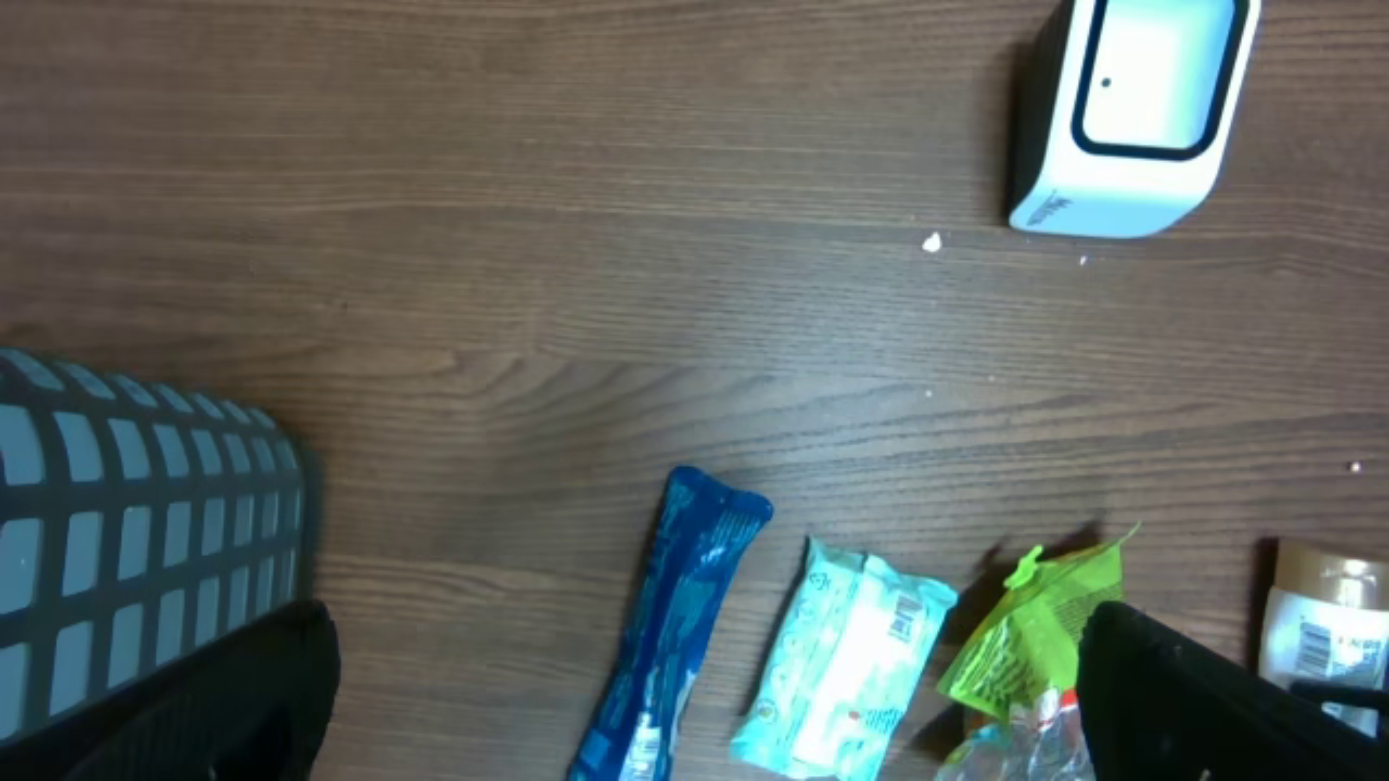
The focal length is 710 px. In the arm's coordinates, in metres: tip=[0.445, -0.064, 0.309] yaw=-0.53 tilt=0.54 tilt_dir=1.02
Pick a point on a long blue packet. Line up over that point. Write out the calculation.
Long blue packet: at (717, 517)
Going straight down, the gripper lands at: (688, 500)
Error right in the image ≈ 0.015 m
Error up in the image ≈ -0.008 m
Image right, in the arm's axes = (cos(yaw), sin(yaw)) = (cos(-0.53), sin(-0.53)) = (0.863, -0.506)
Image up, in the arm's axes = (-sin(yaw), cos(yaw)) = (0.506, 0.863)
Move = error right × image right + error up × image up = 0.015 × (0.863, -0.506) + (-0.008) × (0.506, 0.863) = (0.009, -0.014) m
Target = tip + move = (0.445, -0.064) + (0.009, -0.014) = (0.454, -0.078) m
Distance to move = √(0.009² + (-0.014)²) = 0.017 m
Lined up already (within 0.02 m)? 0.017 < 0.02, so yes
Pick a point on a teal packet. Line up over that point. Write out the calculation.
Teal packet: at (864, 617)
Going straight down, the gripper lands at: (688, 500)
Error right in the image ≈ 0.094 m
Error up in the image ≈ -0.060 m
Image right, in the arm's axes = (cos(yaw), sin(yaw)) = (cos(-0.53), sin(-0.53)) = (0.863, -0.506)
Image up, in the arm's axes = (-sin(yaw), cos(yaw)) = (0.506, 0.863)
Move = error right × image right + error up × image up = 0.094 × (0.863, -0.506) + (-0.060) × (0.506, 0.863) = (0.051, -0.099) m
Target = tip + move = (0.445, -0.064) + (0.051, -0.099) = (0.496, -0.163) m
Distance to move = √(0.051² + (-0.099)²) = 0.111 m
Lined up already (within 0.02 m)? 0.111 ≥ 0.02, so no
